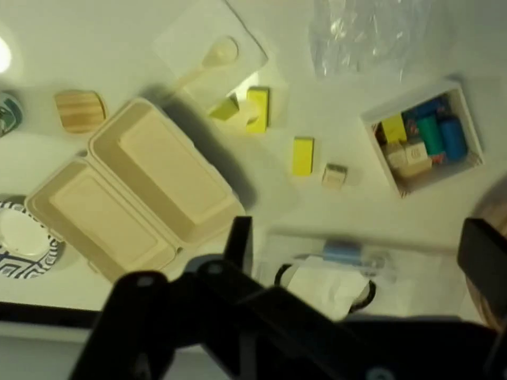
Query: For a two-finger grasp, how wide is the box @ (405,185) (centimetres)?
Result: 14.2
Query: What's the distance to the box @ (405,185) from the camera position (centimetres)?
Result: 60.6
